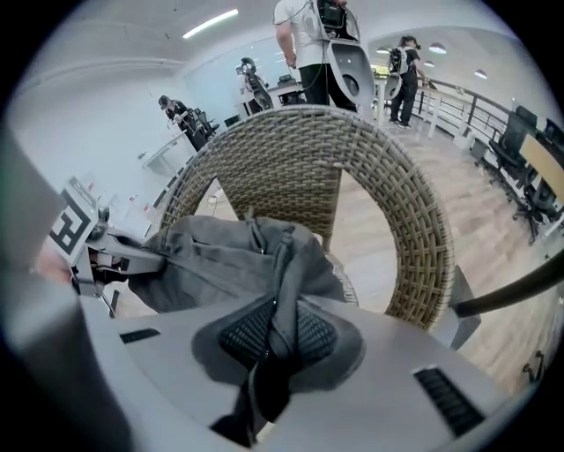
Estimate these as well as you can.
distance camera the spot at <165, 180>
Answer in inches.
84.9 in.
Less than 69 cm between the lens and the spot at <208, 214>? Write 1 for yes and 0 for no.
0
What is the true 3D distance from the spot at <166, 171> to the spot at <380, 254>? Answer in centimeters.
371.9 cm.
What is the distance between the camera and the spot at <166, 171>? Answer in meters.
2.194 m.
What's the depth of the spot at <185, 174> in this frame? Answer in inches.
10.5 in.
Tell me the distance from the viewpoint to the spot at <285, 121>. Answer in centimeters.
19.2 cm.
